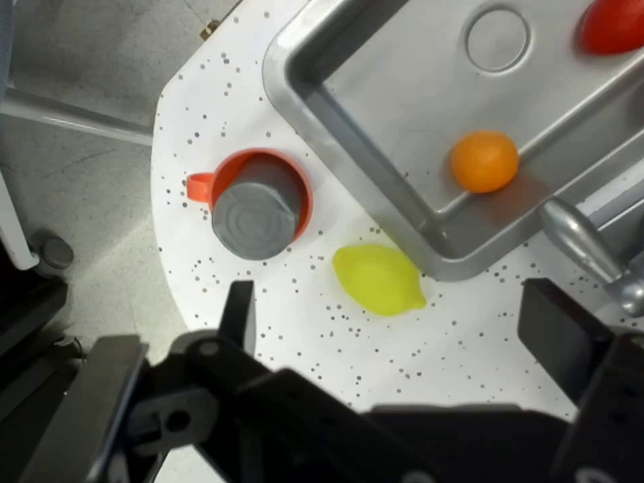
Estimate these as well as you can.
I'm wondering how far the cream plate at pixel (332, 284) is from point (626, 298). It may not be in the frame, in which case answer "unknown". unknown
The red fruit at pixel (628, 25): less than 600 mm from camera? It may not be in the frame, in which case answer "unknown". Yes
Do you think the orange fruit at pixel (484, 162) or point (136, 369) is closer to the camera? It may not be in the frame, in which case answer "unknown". Point (136, 369)
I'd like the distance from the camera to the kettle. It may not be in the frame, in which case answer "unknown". unknown
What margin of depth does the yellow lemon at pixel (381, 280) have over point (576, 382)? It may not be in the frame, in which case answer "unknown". 179 mm
